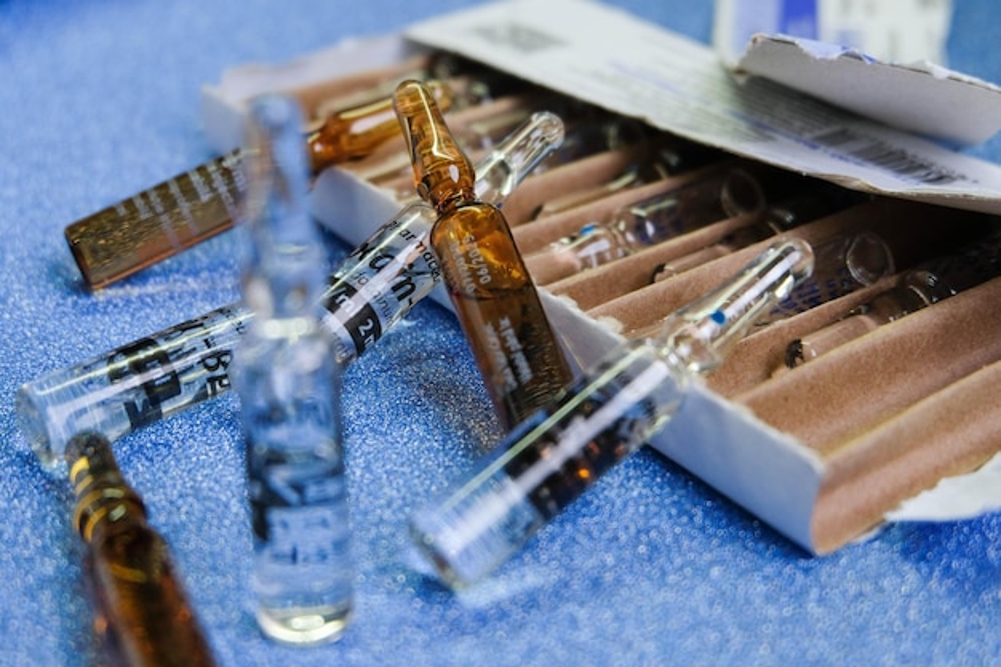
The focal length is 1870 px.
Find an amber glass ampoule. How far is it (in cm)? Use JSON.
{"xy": [211, 197], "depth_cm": 30.0}
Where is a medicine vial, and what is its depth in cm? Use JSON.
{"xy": [291, 394], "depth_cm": 21.8}
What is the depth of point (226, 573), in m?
0.24
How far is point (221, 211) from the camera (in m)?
0.30
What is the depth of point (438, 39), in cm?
35.2
